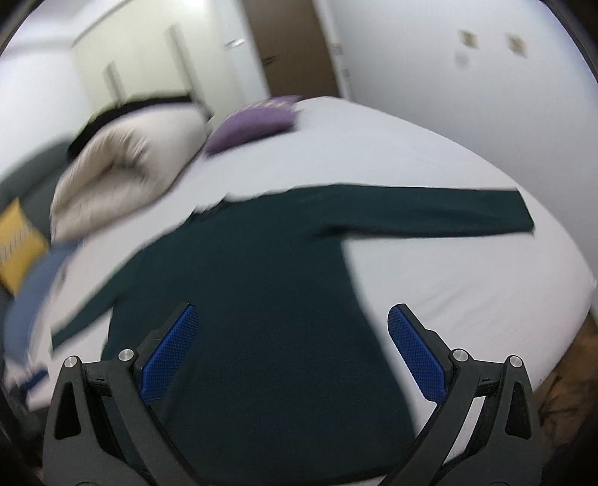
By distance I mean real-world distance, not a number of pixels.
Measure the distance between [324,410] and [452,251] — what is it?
0.27 m

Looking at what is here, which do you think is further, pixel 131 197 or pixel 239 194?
pixel 131 197

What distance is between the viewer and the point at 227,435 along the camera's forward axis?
0.18 meters

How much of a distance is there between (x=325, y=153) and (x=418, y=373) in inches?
25.34

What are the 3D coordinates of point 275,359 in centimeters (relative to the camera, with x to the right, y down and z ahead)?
(-2.2, 13.2, 24.2)

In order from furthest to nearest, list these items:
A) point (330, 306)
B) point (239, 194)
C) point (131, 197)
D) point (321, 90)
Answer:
point (321, 90), point (131, 197), point (239, 194), point (330, 306)

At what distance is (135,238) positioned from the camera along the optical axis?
586 mm

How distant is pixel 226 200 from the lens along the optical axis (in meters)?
0.56

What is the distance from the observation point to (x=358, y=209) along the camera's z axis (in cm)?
38.9

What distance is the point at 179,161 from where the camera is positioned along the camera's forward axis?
33.21 inches

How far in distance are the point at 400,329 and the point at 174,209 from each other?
70.7 cm

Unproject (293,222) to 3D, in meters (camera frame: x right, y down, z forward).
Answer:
(-0.002, -0.038, 0.421)

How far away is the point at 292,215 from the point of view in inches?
17.20

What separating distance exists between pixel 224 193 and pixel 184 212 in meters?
0.13

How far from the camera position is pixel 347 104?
3.744 ft

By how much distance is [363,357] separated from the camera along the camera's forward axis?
0.22 meters

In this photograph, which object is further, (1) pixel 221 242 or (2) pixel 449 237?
(1) pixel 221 242

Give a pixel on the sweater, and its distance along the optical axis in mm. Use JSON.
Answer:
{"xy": [262, 291], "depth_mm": 325}
